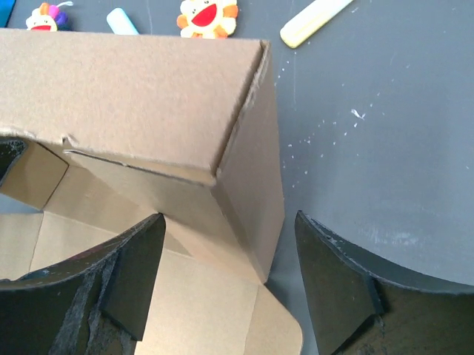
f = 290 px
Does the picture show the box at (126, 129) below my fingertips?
No
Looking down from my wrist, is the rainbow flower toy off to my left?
Yes
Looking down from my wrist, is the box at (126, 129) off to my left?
Yes
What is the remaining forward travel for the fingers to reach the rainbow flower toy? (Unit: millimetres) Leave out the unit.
308
